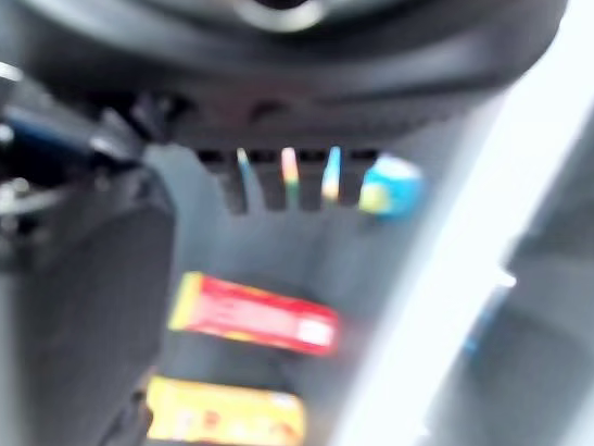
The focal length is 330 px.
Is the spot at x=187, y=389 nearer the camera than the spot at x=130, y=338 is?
No.
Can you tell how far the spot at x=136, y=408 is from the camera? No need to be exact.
10 cm.
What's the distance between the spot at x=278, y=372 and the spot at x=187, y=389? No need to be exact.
15 cm.
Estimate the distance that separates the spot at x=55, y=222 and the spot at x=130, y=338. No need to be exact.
4 cm.
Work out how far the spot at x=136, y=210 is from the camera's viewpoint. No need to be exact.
7 cm.
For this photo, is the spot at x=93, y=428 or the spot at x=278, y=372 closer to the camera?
The spot at x=93, y=428.
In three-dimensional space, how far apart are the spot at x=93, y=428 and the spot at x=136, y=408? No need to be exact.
2 cm.
